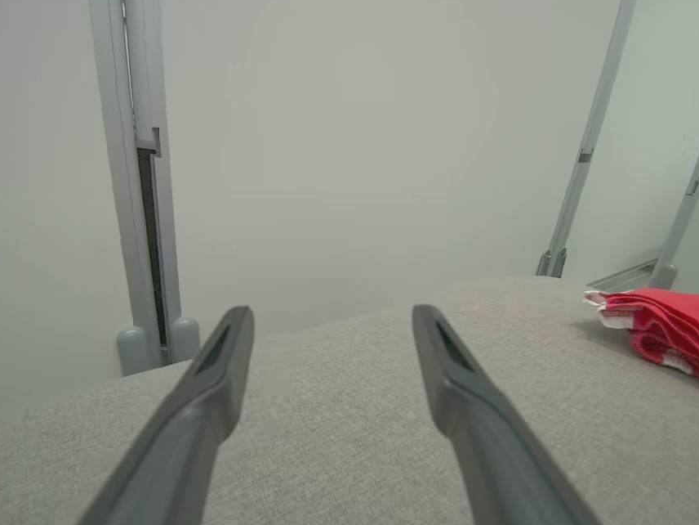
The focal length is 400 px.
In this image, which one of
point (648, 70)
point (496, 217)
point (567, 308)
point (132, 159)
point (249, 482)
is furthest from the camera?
point (648, 70)

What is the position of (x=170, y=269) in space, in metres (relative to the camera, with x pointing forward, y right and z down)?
(0.558, -0.252, 0.010)

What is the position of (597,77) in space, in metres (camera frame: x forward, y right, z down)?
(0.956, 0.578, -0.432)

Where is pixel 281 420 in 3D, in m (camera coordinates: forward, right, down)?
(0.230, -0.040, 0.093)

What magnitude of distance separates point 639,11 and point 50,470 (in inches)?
51.18

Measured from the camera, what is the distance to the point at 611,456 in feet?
0.716

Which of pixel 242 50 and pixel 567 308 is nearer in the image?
pixel 567 308

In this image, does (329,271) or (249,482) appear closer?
(249,482)

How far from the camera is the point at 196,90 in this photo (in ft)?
1.646

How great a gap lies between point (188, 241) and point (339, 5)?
386 mm

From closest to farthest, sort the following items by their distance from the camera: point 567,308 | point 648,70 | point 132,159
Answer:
point 567,308 → point 132,159 → point 648,70

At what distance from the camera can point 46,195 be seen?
1.467 ft

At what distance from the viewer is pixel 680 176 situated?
55.78 inches

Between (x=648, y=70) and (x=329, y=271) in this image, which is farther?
(x=648, y=70)

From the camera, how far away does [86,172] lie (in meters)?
0.464

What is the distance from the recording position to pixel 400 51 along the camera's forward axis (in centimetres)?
64.4

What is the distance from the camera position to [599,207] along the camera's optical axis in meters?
1.167

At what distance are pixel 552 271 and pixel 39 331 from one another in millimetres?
1161

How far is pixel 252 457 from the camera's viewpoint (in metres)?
0.201

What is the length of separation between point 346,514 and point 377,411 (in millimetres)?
76

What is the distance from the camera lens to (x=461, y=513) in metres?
0.178

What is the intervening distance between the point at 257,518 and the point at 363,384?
11.8cm

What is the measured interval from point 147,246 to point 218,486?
43.6cm
